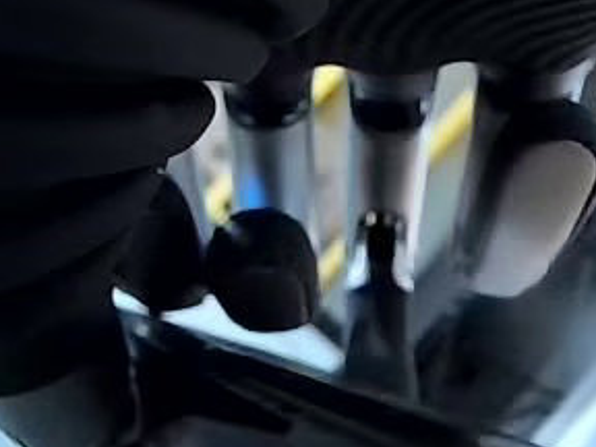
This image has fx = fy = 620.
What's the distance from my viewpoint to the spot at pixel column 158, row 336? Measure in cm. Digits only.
10.5
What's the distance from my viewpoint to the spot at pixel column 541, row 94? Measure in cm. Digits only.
10.3
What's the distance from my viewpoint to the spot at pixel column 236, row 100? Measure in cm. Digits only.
12.4
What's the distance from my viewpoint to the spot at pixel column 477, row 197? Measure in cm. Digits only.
11.4
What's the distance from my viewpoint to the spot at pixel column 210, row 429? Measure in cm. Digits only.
9.4
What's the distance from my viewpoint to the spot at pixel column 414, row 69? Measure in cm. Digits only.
10.1
